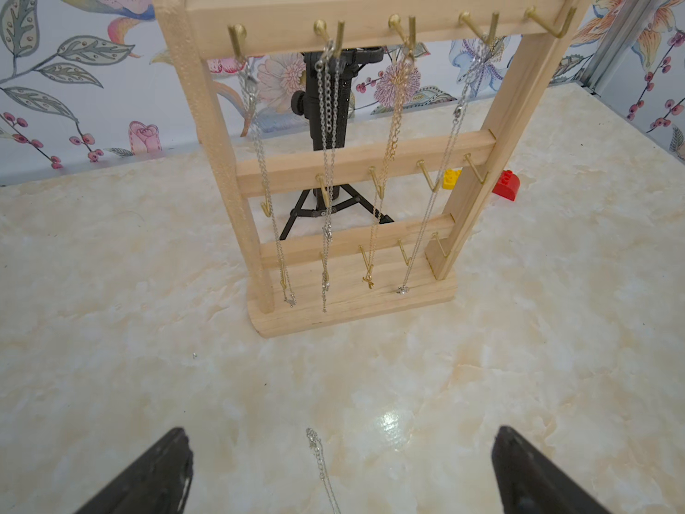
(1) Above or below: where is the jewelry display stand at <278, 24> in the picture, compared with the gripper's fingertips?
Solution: Above.
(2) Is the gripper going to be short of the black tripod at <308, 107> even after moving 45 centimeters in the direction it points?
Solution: Nope.
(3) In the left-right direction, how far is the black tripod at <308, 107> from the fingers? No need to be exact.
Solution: 3 centimeters to the left.
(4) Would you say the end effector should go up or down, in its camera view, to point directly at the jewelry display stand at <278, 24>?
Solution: Up.
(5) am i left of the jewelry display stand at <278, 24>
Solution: Nope.
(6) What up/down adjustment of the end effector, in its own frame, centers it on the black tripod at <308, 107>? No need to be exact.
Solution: 8 centimeters up.
